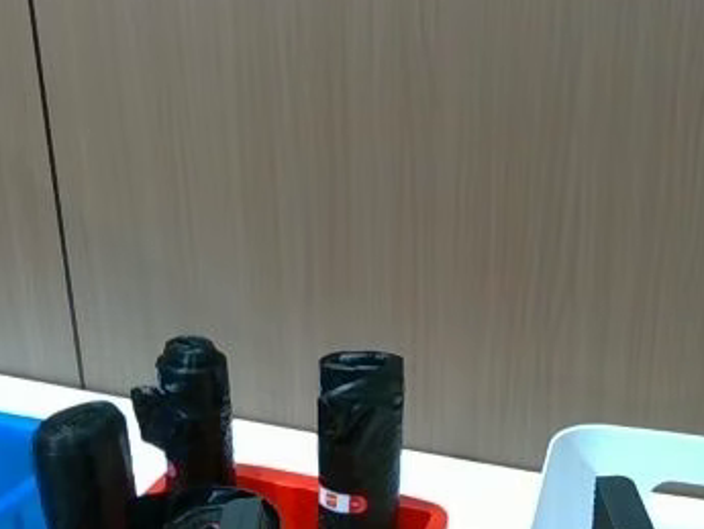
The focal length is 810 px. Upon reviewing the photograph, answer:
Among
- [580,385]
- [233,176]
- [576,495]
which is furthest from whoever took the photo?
[233,176]

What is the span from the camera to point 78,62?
66.4 cm

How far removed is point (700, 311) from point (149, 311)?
452 millimetres

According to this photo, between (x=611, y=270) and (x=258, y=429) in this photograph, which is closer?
(x=611, y=270)

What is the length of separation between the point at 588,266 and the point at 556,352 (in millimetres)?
72

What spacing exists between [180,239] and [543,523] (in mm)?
394

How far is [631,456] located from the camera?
0.447 meters

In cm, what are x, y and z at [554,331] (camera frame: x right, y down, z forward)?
(14.9, 5.0, 58.2)

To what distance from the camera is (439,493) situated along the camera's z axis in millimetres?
603

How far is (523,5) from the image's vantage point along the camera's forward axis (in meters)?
0.521

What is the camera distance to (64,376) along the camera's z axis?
2.540 feet

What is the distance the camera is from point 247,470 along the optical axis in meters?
0.506

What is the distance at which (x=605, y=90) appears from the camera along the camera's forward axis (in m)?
0.517

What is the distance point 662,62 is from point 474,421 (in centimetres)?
30.3

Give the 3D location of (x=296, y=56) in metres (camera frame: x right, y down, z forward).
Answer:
(-0.039, -0.152, 0.592)

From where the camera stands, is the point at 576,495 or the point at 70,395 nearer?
the point at 576,495

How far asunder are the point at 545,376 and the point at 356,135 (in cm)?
22.9

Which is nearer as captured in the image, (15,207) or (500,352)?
(500,352)

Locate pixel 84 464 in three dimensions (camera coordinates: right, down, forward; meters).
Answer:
(-0.117, 0.088, 0.362)

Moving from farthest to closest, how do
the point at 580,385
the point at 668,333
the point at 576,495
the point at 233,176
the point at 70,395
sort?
the point at 70,395 → the point at 233,176 → the point at 580,385 → the point at 668,333 → the point at 576,495

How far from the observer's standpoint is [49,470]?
361mm

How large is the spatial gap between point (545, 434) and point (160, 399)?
30.5 centimetres

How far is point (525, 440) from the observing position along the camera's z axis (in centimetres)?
61.8
